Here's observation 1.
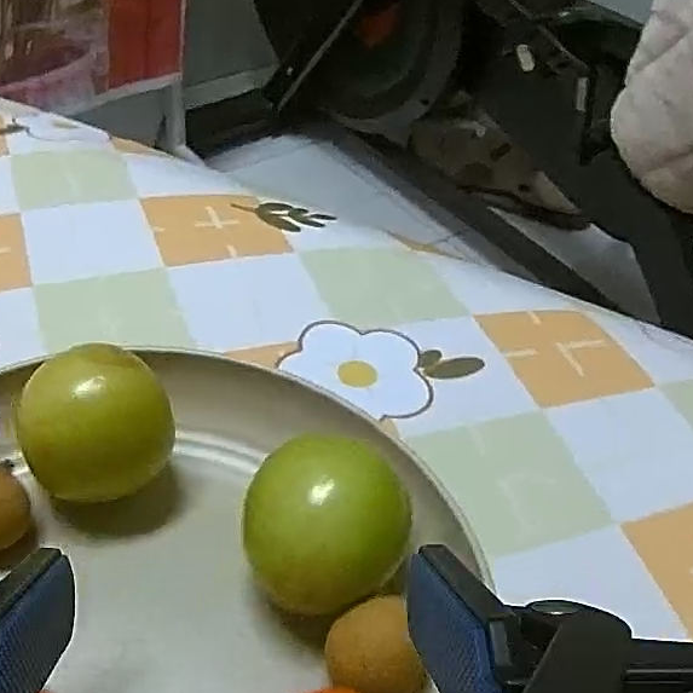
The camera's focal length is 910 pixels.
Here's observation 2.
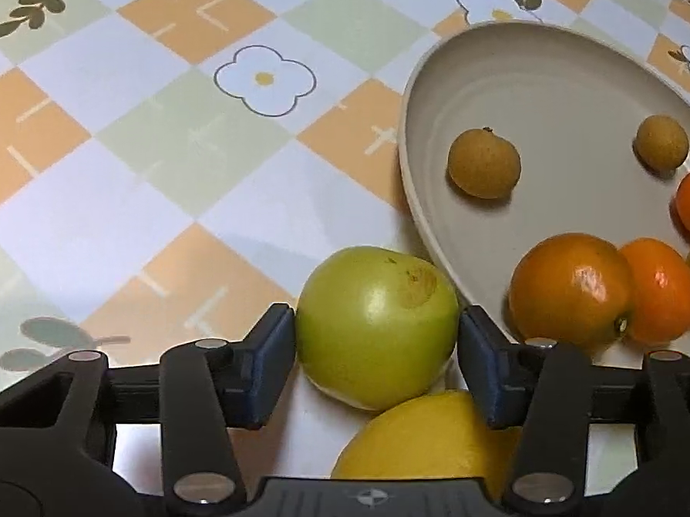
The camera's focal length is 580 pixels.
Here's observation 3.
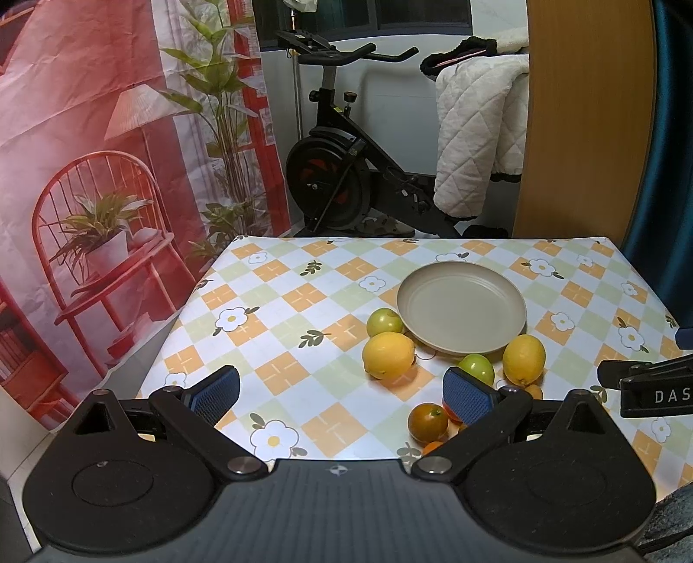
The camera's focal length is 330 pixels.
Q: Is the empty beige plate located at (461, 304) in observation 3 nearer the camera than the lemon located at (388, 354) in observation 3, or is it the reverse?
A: the lemon
